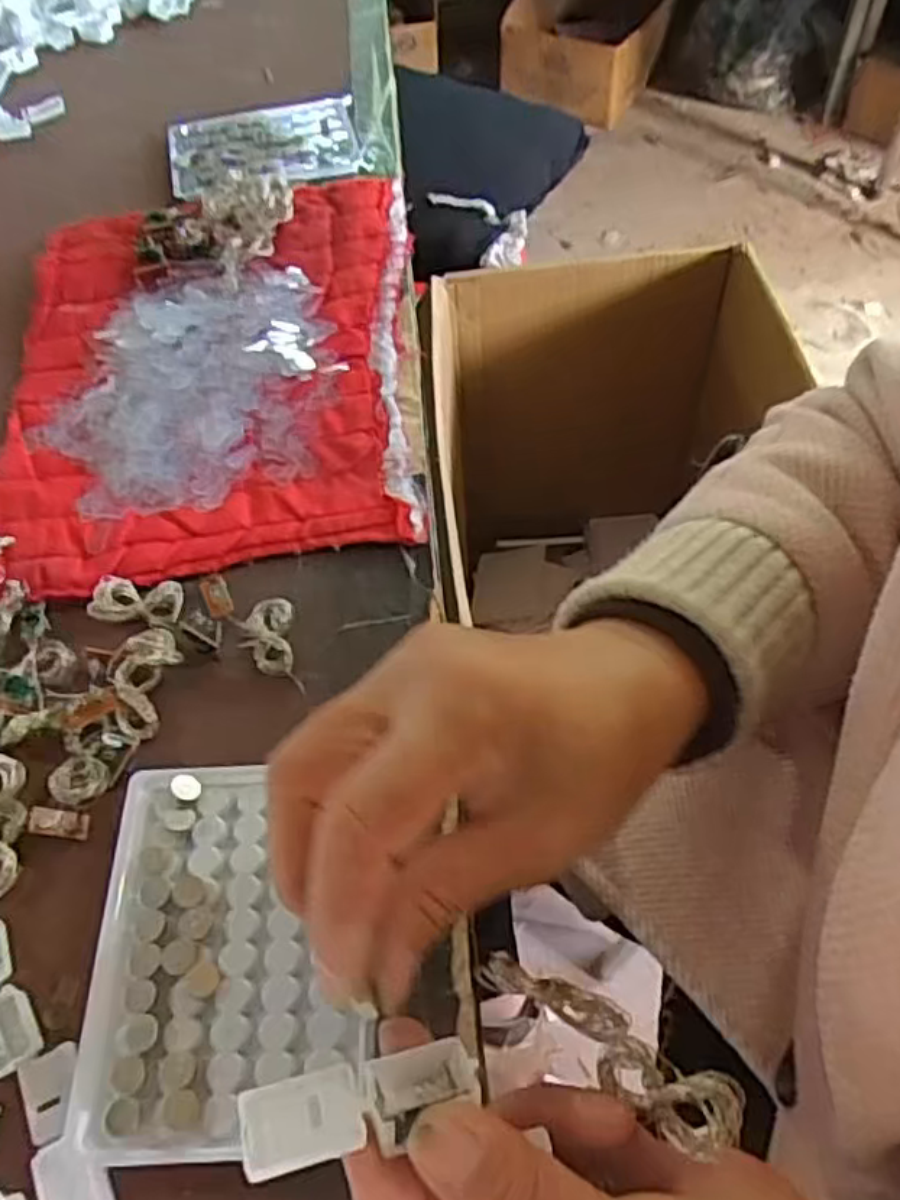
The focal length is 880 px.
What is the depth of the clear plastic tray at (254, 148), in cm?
62.6
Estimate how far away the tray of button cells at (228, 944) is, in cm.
31.1
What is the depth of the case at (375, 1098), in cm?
21.0
